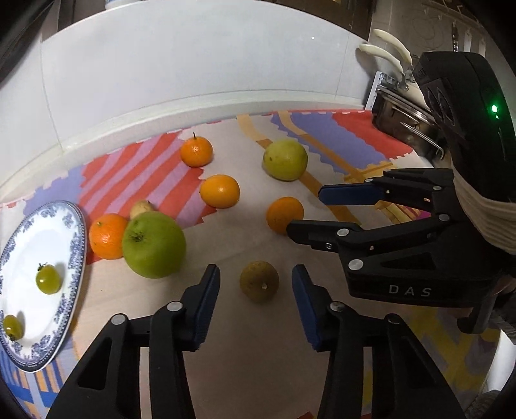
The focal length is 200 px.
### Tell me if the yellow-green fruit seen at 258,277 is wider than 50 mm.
No

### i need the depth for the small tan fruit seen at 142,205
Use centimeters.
15.8 cm

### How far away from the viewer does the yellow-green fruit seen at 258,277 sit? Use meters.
0.126 m

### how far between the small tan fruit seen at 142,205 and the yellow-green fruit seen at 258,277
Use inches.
4.7 in

